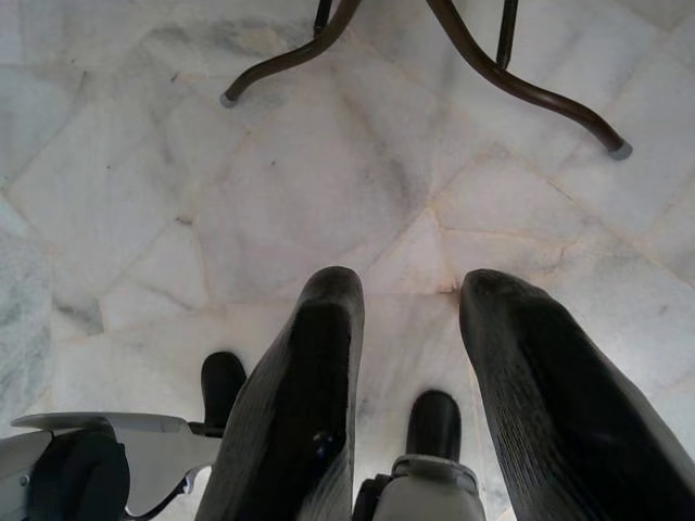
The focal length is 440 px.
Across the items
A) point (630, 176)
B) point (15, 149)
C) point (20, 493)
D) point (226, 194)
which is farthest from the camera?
point (15, 149)

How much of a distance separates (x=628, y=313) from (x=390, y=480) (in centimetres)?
46.7

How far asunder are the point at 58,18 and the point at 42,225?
1.490ft

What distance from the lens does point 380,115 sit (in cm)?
72.9

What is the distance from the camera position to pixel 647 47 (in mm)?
676

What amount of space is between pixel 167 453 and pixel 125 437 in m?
0.072

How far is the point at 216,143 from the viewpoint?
2.548ft

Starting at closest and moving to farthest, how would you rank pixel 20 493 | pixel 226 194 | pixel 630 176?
pixel 20 493
pixel 630 176
pixel 226 194

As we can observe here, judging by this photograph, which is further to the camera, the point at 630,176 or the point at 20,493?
the point at 630,176

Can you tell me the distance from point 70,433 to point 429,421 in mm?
429

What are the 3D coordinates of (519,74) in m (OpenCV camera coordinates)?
(0.277, -0.300, 0.701)

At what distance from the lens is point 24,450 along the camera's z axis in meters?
0.308

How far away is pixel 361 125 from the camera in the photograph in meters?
0.732

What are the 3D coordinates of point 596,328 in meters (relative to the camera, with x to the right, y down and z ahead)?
(0.352, 0.096, 0.616)

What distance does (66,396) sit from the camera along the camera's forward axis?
2.413 feet

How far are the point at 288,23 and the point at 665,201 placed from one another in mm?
687

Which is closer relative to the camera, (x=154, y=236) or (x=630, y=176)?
(x=630, y=176)

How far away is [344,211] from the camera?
710 millimetres

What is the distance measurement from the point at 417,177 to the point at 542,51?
0.289 meters

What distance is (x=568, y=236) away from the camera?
0.644 meters

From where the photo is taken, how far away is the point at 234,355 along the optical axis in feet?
2.282

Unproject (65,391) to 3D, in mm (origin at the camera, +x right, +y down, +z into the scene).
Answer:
(-477, 222, 737)

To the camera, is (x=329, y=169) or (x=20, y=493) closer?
(x=20, y=493)
